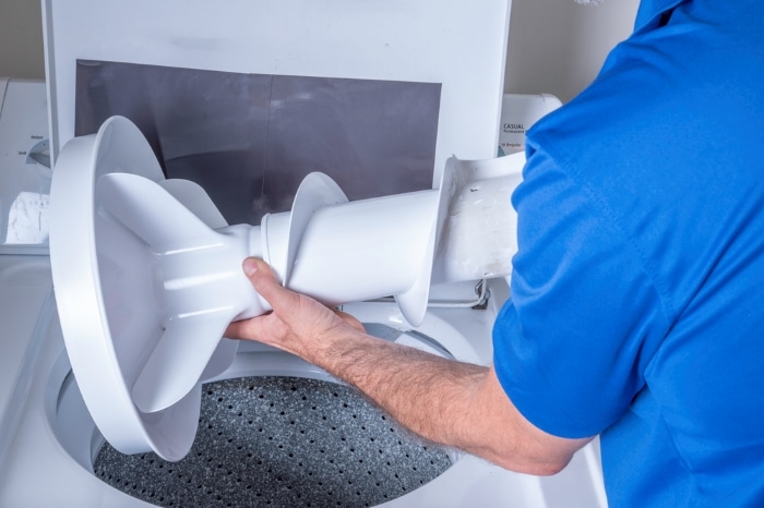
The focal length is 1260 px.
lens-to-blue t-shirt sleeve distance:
3.8 feet
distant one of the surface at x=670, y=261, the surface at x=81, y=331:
the surface at x=81, y=331
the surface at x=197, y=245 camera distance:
4.8 feet
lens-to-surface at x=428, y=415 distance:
4.9 feet
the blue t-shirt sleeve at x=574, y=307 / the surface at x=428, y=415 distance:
1.3 feet
